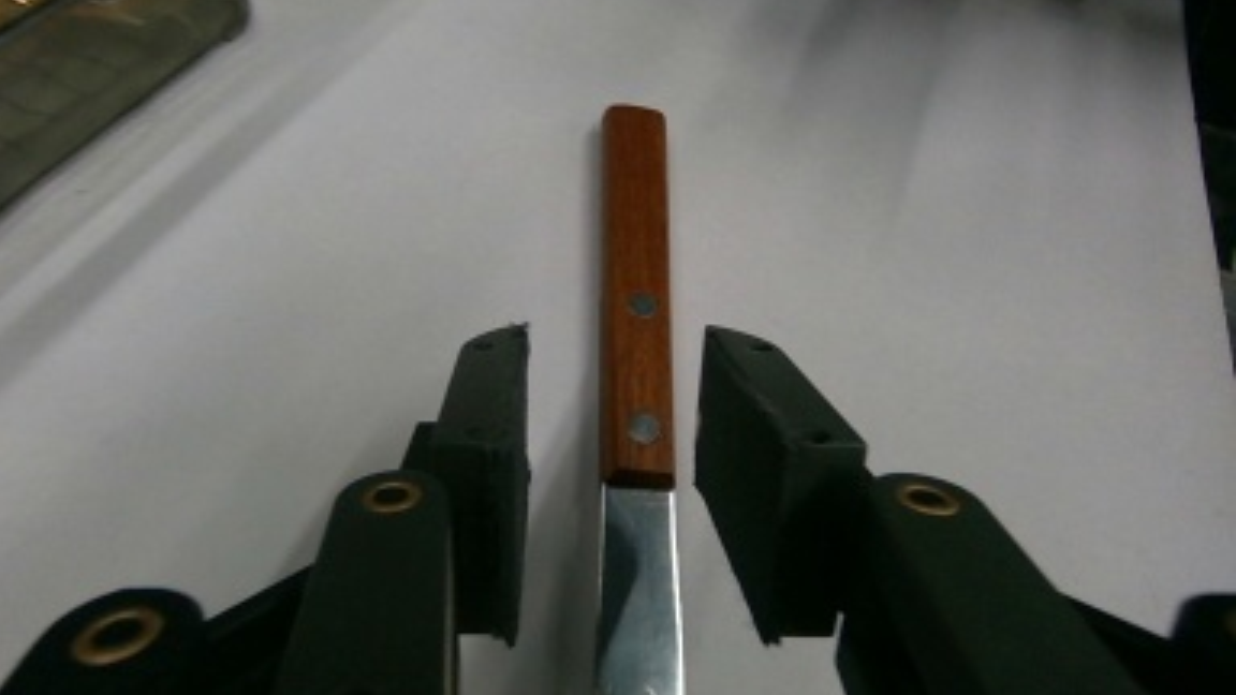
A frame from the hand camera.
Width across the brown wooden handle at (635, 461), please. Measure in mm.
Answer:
13mm
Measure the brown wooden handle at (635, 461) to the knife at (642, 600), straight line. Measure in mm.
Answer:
23mm
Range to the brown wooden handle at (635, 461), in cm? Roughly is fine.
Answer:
12cm
